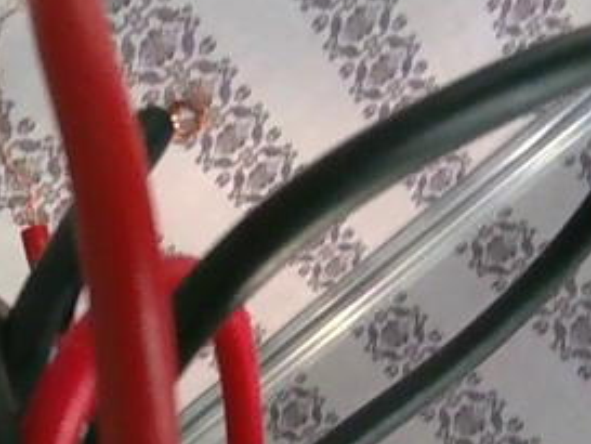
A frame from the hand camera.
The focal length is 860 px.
Depth of the spot at pixel (5, 200) from the viewer?
Options: 41.0 centimetres | 62.2 centimetres
-> 62.2 centimetres
How far does the spot at pixel (483, 263) lie from the point of view of this shot?
Options: 190.0 centimetres | 90.4 centimetres
-> 90.4 centimetres
If I'm looking through this camera, how far away is the spot at pixel (524, 217)?
Options: 19.5 centimetres | 197.1 centimetres | 42.1 centimetres | 91.1 centimetres
-> 91.1 centimetres
What's the camera's distance to the spot at pixel (438, 332)?
Options: 88.8 centimetres | 43.3 centimetres | 181.9 centimetres
-> 88.8 centimetres
Please determine how far apart the spot at pixel (299, 345) and the spot at pixel (438, 332) are.
Options: 14.1 centimetres | 29.2 centimetres
-> 14.1 centimetres
Find the depth of the spot at pixel (576, 50).
Options: 27.0 centimetres | 13.8 centimetres | 3.6 centimetres | 7.0 centimetres
-> 7.0 centimetres
Find the distance between the spot at pixel (299, 345) and the camera.
Options: 58.4 centimetres | 37.4 centimetres | 91.3 centimetres
-> 91.3 centimetres
How far is the spot at pixel (481, 256) from me, looking through this camera?
Options: 160.7 centimetres | 90.9 centimetres | 284.0 centimetres | 51.4 centimetres
-> 90.9 centimetres
